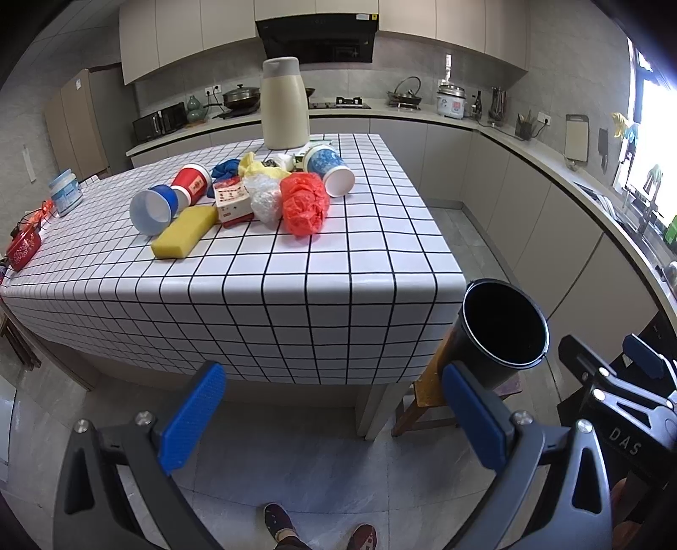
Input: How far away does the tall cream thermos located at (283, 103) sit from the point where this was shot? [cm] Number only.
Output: 51.8
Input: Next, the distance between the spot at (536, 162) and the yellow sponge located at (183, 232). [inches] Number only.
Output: 64.2
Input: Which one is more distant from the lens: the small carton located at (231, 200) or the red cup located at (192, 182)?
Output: red cup
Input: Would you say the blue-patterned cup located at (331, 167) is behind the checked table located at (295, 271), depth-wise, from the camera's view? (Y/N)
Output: Y
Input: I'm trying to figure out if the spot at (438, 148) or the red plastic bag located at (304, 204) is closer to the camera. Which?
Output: red plastic bag located at (304, 204)
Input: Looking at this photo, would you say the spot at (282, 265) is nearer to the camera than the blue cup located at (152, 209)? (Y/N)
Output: Y
